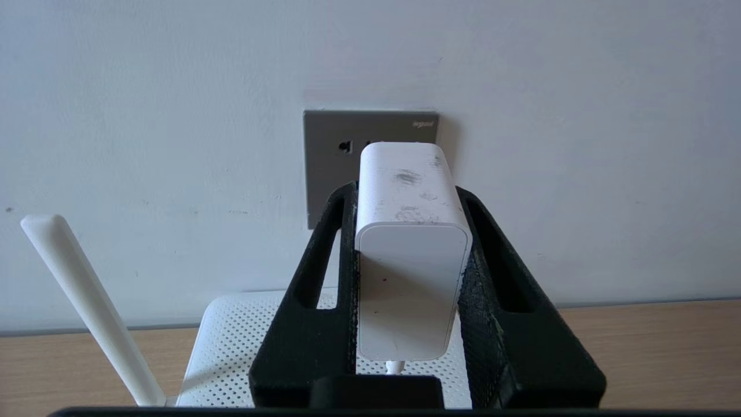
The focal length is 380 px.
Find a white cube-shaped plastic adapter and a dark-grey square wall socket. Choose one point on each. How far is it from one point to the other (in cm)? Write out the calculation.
White cube-shaped plastic adapter: at (411, 255), depth ≈ 10.2 cm
Dark-grey square wall socket: at (332, 161), depth ≈ 25.4 cm
Difference in the image plane ≈ 6.0 cm
Depth difference = 25.4 − 10.2 = 15.2 cm
Total distance = √(difference in the image plane² + depth difference²) = √(6.0² + 15.2²) = 16.3 cm
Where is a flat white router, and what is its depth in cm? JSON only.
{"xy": [232, 348], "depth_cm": 28.8}
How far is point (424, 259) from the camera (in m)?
0.103
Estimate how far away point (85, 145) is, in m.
0.240
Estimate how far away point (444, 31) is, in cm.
22.5
